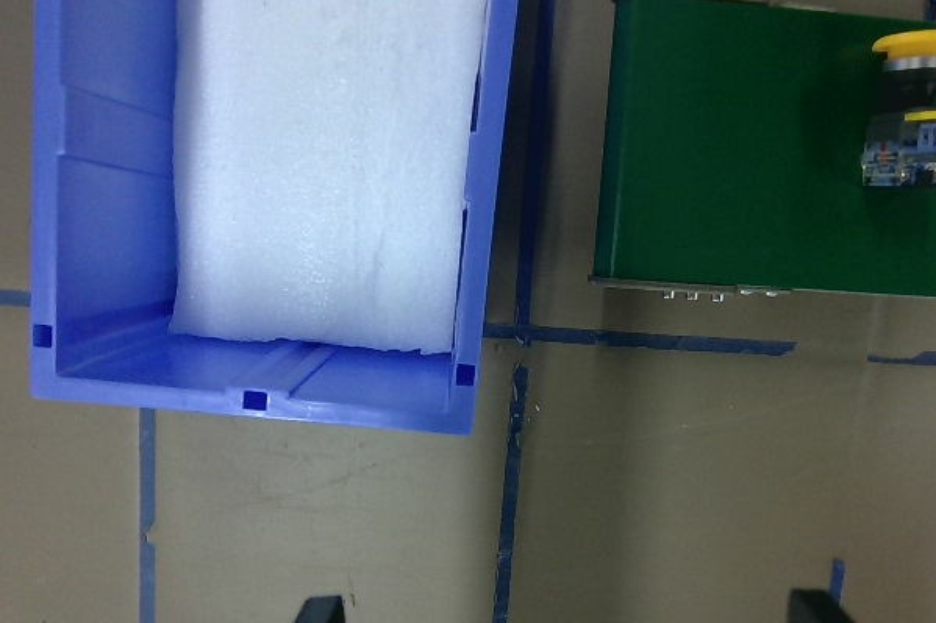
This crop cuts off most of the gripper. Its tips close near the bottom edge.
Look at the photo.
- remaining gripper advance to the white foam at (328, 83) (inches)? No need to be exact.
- 11 inches.
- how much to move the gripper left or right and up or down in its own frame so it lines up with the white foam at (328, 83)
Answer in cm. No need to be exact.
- 11 centimetres to the left / 18 centimetres up.
